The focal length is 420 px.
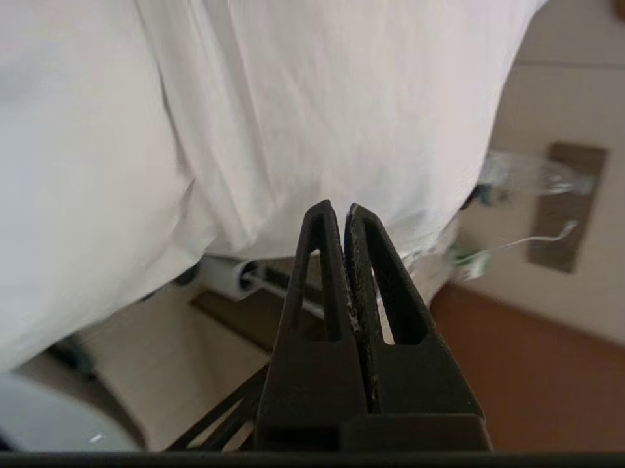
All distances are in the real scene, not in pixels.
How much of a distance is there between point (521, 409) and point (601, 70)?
26.94 inches

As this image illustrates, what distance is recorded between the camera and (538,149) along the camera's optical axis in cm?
72.2

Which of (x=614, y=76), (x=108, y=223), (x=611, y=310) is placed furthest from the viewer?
(x=611, y=310)

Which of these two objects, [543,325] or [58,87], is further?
[543,325]

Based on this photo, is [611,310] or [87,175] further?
[611,310]

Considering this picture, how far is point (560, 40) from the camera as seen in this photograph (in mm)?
631

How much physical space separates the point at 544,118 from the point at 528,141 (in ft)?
0.149

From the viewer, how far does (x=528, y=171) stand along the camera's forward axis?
28.72 inches

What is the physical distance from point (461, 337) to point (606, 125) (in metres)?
0.547

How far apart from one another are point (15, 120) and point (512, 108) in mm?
746

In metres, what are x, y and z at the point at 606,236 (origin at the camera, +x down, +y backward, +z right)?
(0.005, -0.717, 0.507)

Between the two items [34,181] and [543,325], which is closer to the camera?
[34,181]

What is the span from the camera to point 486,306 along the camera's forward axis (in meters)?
0.944

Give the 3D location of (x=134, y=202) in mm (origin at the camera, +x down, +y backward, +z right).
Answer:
(-17, -219, -93)

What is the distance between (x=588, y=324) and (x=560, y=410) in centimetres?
18.8

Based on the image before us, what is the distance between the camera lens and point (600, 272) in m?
0.752

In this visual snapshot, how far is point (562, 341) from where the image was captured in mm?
854

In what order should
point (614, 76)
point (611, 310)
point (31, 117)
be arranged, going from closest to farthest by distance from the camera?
1. point (31, 117)
2. point (614, 76)
3. point (611, 310)

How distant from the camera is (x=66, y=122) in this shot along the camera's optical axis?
176 mm

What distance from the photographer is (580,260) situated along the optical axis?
30.13 inches

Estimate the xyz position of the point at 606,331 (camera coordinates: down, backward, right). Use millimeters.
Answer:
(189, -800, 567)

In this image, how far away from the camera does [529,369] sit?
0.891 m

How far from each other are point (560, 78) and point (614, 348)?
0.525 meters
